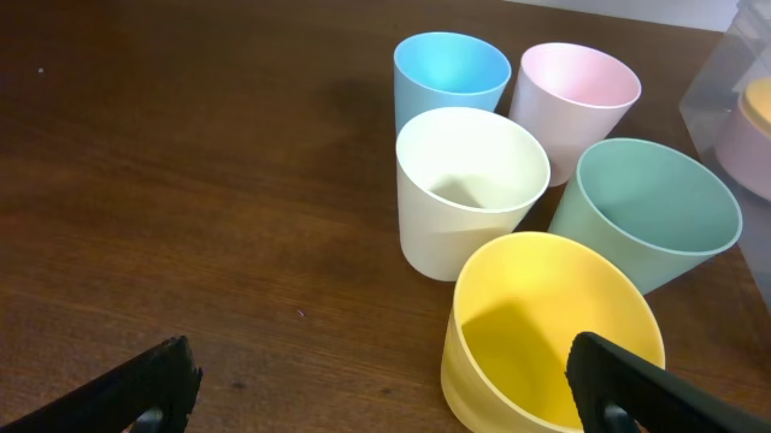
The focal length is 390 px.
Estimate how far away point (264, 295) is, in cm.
23.3
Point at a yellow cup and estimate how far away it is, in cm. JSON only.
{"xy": [542, 290], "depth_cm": 18.4}
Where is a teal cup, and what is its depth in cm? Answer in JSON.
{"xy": [648, 209], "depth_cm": 23.1}
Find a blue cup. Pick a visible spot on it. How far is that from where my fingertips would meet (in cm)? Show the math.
Where the fingertips would meet: pixel (383, 355), depth ≈ 9.5 cm
Blue cup: pixel (451, 67), depth ≈ 28.5 cm
Forward = object depth - fingertip depth = 28.5 - 9.5 = 19.0 cm
Right of the fingertips ≈ 4.7 cm
Down from the fingertips ≈ -14.3 cm
Total distance = √(forward² + right² + down²) = √(19.0² + 4.7² + (-14.3)²) = 24.2 cm
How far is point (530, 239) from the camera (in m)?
0.17
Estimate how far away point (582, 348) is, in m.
0.09
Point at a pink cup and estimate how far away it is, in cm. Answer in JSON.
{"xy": [576, 90], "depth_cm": 28.7}
